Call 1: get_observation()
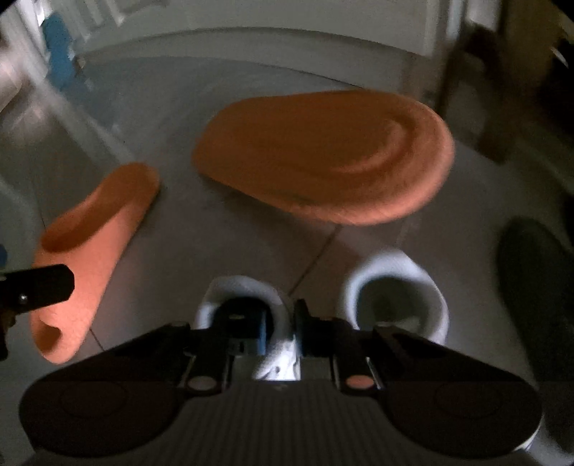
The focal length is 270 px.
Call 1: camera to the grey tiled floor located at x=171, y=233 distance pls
9.7 in

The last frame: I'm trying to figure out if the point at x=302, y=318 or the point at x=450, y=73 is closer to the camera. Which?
the point at x=302, y=318

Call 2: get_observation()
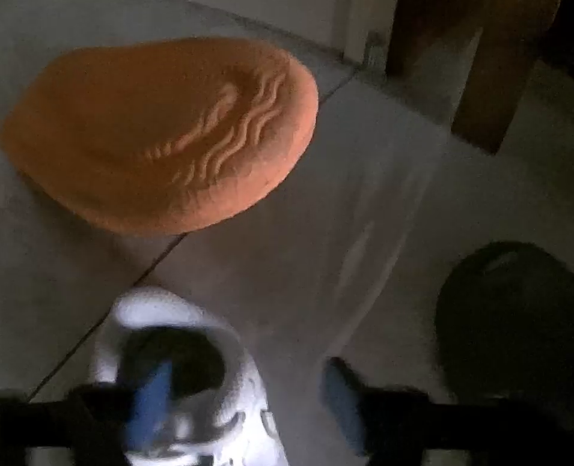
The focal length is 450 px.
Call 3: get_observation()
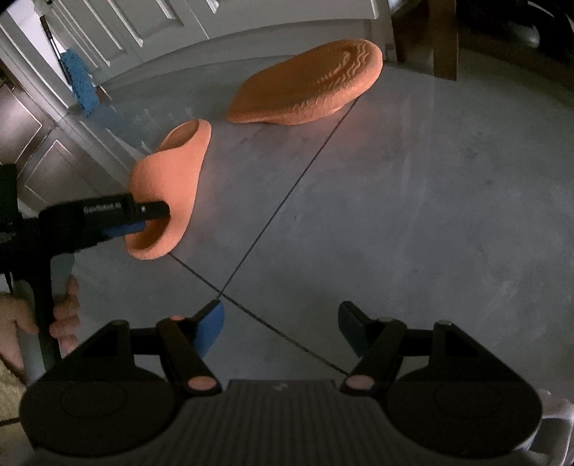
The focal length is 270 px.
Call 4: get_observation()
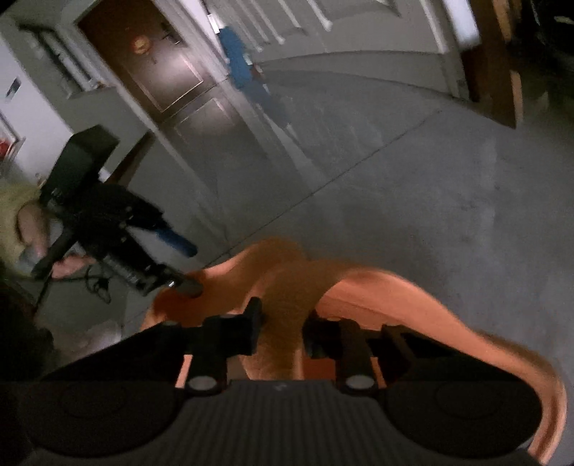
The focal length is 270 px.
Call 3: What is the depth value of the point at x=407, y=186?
9.3 in

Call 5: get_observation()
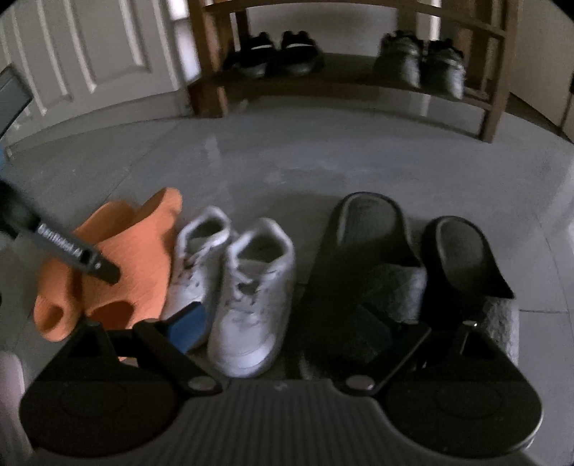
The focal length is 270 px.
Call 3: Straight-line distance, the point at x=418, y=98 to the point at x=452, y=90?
2.5 in

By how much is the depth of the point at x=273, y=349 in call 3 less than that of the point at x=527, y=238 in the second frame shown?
1.3 in

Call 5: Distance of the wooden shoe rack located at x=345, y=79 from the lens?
18.5 in

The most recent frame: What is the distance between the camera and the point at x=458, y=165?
16.4 in

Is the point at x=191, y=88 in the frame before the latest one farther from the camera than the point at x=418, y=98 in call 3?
yes

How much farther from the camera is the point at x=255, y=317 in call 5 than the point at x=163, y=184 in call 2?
2.2 in

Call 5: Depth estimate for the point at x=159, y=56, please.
18.5 in

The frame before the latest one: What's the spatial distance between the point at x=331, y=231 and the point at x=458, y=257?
6.1 in

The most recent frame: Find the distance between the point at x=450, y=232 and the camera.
10.9 in

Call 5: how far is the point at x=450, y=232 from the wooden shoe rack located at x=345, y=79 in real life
15.2 in

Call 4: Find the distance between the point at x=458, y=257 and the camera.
8.4 in

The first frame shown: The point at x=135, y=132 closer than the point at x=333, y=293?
no

